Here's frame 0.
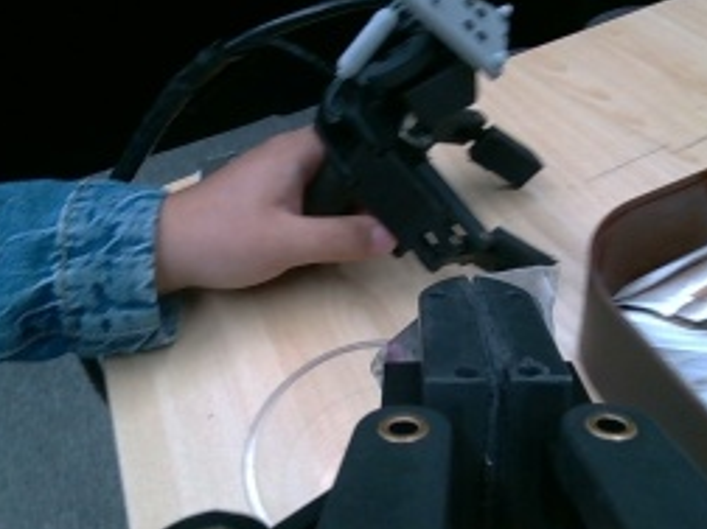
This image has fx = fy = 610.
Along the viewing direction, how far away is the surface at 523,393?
3 inches

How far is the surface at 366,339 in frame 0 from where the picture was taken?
12 inches

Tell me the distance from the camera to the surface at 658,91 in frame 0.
16 inches

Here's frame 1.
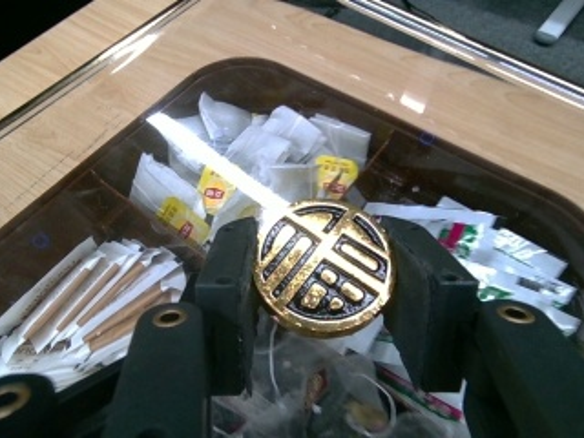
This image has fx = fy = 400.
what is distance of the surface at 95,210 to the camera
9 inches

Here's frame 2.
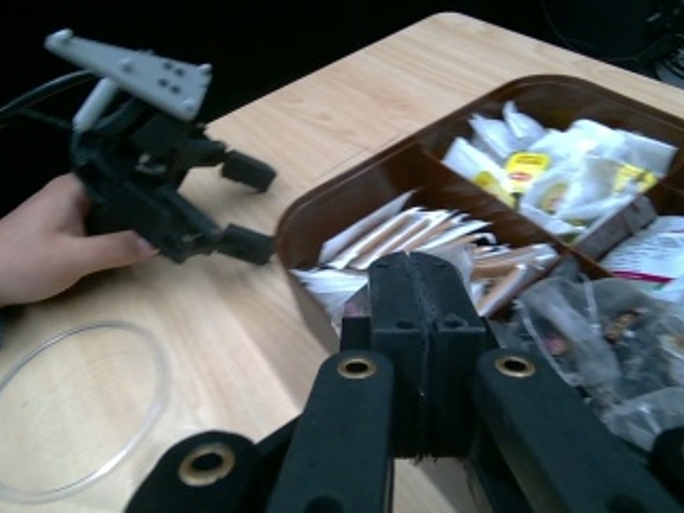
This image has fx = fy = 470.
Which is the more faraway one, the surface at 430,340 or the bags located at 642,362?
The bags located at 642,362

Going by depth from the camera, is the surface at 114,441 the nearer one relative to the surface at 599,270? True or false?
False

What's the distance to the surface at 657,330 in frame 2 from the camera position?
8 inches

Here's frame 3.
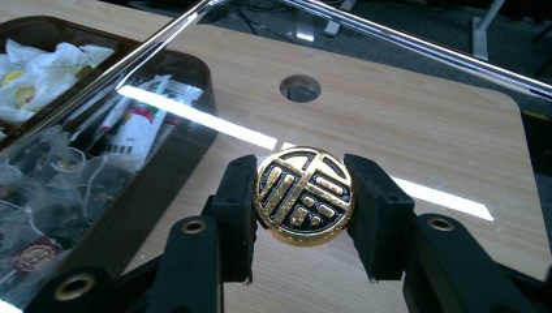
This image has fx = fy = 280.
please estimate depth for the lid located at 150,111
10 inches

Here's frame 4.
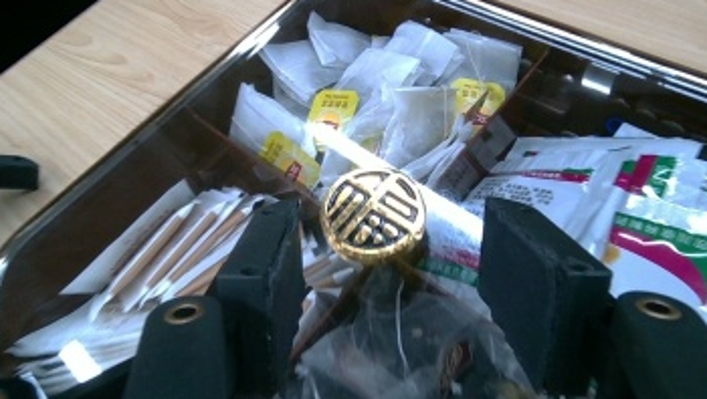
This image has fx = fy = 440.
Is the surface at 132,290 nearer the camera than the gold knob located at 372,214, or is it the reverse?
The gold knob located at 372,214

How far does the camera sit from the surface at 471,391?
5 inches

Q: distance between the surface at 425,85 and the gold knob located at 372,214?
4 inches

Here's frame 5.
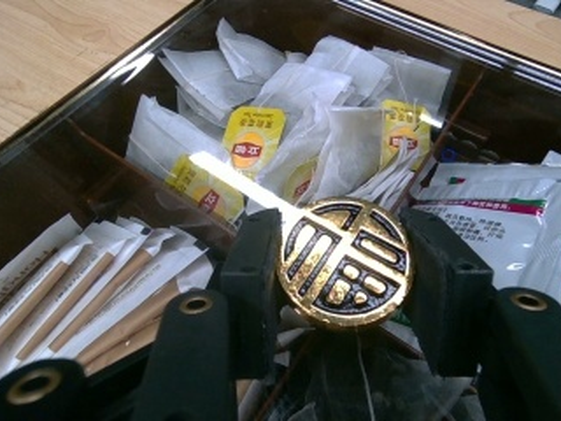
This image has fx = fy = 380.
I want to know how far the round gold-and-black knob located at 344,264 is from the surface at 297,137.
3 inches

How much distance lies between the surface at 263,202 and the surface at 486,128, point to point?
5 inches

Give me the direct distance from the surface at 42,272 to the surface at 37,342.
1 inch

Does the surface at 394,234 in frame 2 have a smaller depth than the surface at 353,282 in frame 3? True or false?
False

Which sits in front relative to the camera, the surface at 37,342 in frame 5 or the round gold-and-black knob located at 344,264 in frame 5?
The round gold-and-black knob located at 344,264 in frame 5

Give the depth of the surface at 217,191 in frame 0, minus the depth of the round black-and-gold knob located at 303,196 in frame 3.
9 inches

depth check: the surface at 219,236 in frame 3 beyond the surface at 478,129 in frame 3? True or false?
False

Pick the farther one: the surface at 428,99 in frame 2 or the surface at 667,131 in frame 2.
The surface at 428,99 in frame 2

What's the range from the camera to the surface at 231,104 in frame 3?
13 inches

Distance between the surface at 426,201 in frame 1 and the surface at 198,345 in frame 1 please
8 inches

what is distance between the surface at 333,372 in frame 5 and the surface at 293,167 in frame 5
3 inches

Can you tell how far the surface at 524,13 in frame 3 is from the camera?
67 inches

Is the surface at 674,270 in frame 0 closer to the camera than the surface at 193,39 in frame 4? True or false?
True

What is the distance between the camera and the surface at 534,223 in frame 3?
10 inches

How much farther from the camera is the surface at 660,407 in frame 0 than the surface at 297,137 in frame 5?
2 inches

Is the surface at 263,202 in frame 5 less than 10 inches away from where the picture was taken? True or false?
True

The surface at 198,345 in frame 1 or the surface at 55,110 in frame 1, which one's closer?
The surface at 198,345 in frame 1

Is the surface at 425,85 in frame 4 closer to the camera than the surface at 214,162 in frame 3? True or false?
True

